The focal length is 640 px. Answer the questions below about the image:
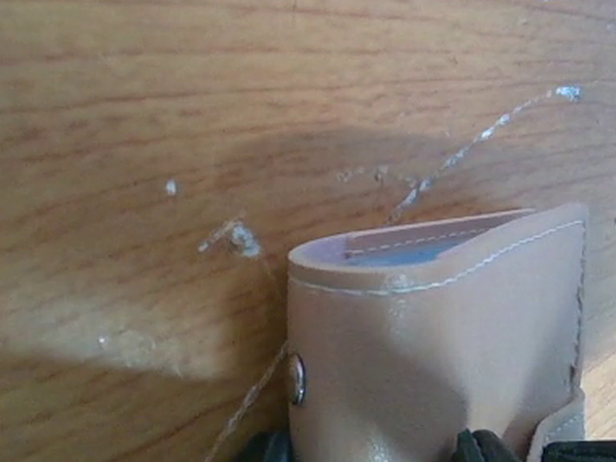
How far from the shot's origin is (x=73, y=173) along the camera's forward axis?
0.07 m

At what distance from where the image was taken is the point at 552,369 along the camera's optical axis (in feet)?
0.39

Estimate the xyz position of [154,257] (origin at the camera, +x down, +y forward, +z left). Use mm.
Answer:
(3, 80, 19)

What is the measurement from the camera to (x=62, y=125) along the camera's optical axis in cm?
7.1

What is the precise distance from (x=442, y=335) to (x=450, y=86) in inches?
1.92

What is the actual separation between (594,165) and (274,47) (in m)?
0.10

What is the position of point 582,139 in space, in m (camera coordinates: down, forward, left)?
(-0.022, 0.146, -0.066)

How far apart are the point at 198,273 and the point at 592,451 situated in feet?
0.26

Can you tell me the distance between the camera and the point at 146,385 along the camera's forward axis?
0.08m

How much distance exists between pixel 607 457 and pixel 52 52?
0.355ft

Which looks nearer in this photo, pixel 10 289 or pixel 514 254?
pixel 10 289

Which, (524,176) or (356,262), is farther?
(524,176)

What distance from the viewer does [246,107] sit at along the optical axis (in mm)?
85

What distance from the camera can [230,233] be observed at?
0.09m

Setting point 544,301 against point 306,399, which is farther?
point 544,301

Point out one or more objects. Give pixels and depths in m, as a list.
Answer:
- card holder (432, 320): 0.082 m

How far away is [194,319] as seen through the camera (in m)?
0.09

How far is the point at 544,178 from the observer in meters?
0.14
